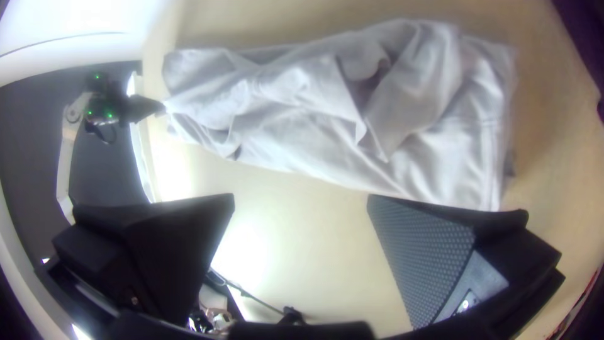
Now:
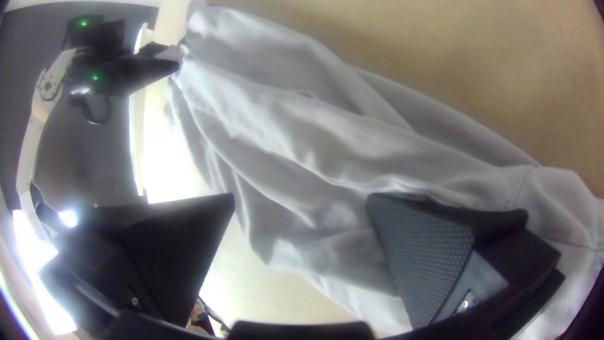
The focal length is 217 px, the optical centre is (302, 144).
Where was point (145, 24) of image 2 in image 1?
[134, 72]
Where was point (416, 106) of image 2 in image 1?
[271, 51]
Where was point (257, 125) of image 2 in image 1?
[214, 87]
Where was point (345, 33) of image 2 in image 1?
[242, 36]
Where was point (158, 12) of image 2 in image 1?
[142, 63]
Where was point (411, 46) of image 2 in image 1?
[265, 29]
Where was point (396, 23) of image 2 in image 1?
[258, 23]
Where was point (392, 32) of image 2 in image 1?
[258, 27]
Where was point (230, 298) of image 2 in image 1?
[236, 245]
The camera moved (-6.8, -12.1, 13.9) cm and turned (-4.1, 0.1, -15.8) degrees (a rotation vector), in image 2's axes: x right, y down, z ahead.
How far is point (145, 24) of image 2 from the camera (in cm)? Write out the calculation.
Same point in image 1: (134, 72)
Lens distortion: too large to triangulate
Depth ≈ 43.1 cm
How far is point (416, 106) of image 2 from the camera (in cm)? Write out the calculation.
Same point in image 1: (271, 51)
Lens distortion: too large to triangulate
Depth ≈ 10.9 cm
